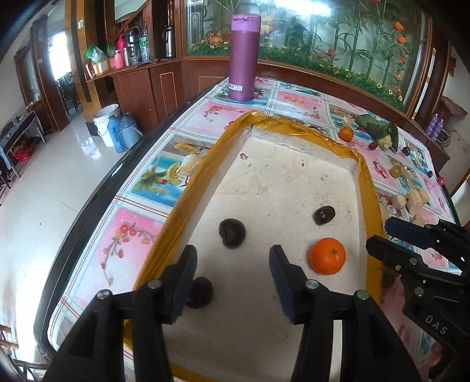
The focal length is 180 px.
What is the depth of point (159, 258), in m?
0.12
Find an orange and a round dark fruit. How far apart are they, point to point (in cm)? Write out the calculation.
Orange: pixel (327, 256), depth ≈ 13.4 cm
Round dark fruit: pixel (232, 233), depth ≈ 15.2 cm
Difference across the image ≈ 8.4 cm
Depth difference = 15.2 - 13.4 = 1.8 cm
Total distance = √(difference across the image² + depth difference²) = √(8.4² + 1.8²) = 8.6 cm
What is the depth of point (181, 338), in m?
0.11
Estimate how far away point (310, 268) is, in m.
0.15
